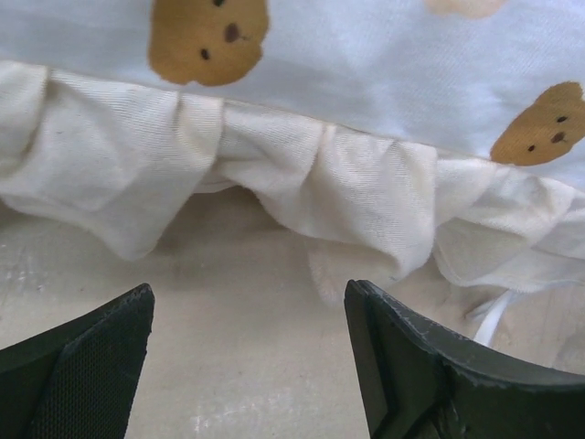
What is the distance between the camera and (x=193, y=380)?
0.241 m

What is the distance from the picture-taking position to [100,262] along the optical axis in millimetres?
226

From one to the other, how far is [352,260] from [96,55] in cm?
12.4

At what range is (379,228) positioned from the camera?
0.154 metres

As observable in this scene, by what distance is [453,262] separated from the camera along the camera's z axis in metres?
0.245

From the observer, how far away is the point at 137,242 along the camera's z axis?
6.45 inches

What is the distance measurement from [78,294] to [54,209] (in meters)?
0.097

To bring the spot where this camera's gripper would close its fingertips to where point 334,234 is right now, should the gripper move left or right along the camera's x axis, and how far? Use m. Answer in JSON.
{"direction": "right", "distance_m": 0.032}

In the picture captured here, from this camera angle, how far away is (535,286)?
258mm

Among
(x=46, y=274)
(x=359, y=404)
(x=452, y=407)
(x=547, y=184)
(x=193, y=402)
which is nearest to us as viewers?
(x=452, y=407)

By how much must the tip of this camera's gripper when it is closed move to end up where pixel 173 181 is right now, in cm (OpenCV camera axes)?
(-2.7, -3.9, -1.4)

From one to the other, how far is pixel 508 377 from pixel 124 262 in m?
0.215

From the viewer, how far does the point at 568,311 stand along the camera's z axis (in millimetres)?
379

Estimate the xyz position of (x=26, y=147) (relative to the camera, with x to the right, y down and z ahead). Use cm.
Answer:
(-8.5, -2.3, 12.1)

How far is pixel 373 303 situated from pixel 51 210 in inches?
4.86

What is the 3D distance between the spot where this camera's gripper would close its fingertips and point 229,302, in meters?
0.114

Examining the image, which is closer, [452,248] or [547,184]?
[547,184]

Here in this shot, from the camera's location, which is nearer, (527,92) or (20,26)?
(20,26)

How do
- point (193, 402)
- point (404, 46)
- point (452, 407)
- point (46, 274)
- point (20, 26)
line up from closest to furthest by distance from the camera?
1. point (452, 407)
2. point (20, 26)
3. point (404, 46)
4. point (46, 274)
5. point (193, 402)

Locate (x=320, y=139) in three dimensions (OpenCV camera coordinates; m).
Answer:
(0.010, -0.028, 0.139)

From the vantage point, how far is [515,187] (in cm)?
18.3

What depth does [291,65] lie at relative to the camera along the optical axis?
116mm

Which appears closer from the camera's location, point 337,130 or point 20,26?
point 20,26

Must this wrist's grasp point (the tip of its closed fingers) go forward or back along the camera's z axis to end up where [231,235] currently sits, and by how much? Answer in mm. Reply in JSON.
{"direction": "forward", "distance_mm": 112}

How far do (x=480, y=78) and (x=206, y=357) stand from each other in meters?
0.211

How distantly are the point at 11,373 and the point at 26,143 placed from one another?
3.31 inches

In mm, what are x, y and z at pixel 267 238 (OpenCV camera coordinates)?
(-18, 13, 270)
